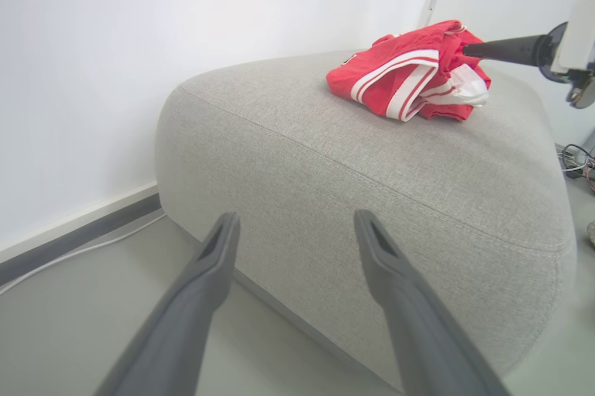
estimated width of the clothing near <412, 76> = 9 cm
range the grey seat near <277, 152> to the clothing near <412, 76> = 16 cm
measured depth of the clothing near <412, 76> = 30 cm
true length of the clothing near <412, 76> = 16 cm
